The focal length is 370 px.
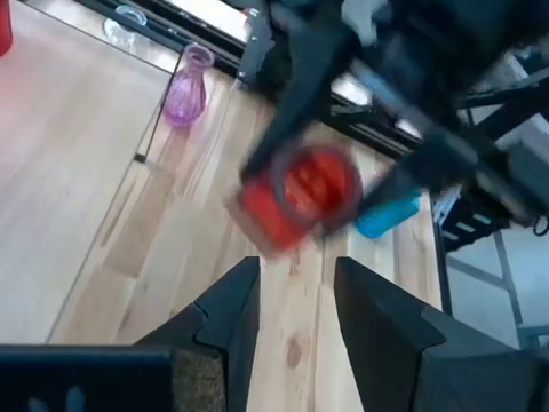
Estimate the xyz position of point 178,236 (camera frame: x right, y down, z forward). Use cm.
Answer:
(-11.4, 3.6, 44.0)

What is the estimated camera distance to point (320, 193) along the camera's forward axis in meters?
0.179

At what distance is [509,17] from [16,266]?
0.277 metres

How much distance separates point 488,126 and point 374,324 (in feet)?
2.183

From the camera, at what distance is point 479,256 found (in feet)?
7.089

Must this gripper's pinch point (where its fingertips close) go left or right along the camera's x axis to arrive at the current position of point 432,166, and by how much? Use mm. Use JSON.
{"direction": "right", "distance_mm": 64}

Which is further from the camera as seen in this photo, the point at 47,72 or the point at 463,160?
the point at 47,72

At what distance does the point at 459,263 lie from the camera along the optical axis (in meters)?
2.038

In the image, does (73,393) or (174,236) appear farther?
(174,236)

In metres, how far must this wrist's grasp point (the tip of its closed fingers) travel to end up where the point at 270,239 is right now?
0.078

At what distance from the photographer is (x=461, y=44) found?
16.4 centimetres

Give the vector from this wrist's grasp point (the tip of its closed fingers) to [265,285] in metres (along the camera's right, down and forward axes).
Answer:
(-0.019, 0.079, 0.351)

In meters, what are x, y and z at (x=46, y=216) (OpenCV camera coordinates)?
(-0.152, 0.007, 0.242)

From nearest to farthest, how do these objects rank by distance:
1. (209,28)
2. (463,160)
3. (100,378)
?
(100,378) → (463,160) → (209,28)

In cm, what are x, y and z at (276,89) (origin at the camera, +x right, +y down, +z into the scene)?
(0.3, -19.5, 62.4)

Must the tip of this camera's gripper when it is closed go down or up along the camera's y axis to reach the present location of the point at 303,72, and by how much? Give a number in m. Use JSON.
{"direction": "up", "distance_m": 0.087}

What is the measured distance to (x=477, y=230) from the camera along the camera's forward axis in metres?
0.825

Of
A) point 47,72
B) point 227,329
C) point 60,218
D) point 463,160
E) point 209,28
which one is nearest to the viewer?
point 227,329

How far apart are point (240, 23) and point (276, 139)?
595 millimetres

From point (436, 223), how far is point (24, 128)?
2.110 feet

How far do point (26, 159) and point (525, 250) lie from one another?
2.870m

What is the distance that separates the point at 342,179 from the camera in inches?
7.08

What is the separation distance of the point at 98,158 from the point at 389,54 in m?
0.217

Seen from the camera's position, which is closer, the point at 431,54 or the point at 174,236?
the point at 431,54

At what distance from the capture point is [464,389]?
4.9 centimetres

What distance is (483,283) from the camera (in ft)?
6.737

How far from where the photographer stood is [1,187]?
9.36 inches
